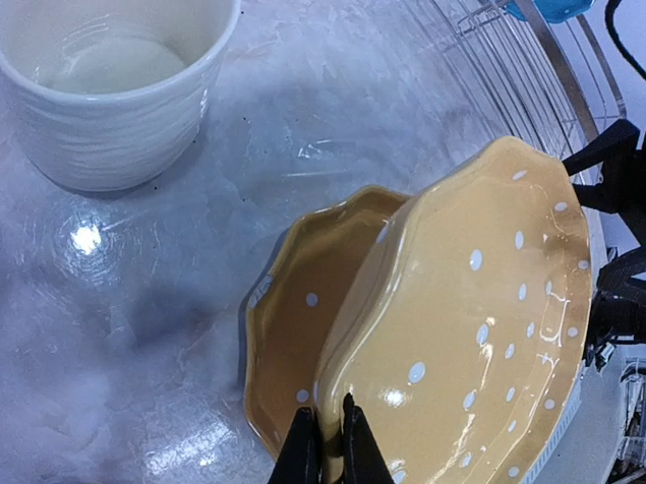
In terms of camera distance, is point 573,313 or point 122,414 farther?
point 573,313

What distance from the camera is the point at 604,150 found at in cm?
14.9

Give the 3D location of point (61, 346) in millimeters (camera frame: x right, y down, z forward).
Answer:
(-121, 48, 131)

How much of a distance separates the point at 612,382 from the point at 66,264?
850 millimetres

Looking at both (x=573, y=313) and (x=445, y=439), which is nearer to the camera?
(x=445, y=439)

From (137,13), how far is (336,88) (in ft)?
0.448

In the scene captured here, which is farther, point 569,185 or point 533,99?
point 533,99

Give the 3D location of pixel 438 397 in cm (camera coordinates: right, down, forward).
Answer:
(4.5, 6.1, 12.7)

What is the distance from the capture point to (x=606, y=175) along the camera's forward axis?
163mm

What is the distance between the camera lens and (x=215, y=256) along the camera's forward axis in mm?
176

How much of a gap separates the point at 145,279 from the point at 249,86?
123 millimetres

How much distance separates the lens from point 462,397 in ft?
0.445

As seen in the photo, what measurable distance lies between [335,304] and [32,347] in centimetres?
16.1

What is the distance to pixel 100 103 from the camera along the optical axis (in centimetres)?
8.0

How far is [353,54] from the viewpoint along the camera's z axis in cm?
24.2

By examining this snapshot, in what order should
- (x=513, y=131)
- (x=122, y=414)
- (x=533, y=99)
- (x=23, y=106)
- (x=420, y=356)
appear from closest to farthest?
(x=23, y=106)
(x=420, y=356)
(x=122, y=414)
(x=513, y=131)
(x=533, y=99)

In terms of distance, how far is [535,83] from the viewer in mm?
430

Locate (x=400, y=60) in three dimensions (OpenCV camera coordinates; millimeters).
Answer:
(64, -151, 269)

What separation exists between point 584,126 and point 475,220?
0.203 m

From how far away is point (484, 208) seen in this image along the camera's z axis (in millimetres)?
130

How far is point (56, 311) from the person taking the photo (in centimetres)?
13.2

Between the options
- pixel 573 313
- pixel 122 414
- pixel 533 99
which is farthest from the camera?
pixel 533 99

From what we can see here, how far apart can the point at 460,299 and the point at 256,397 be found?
10.7 cm
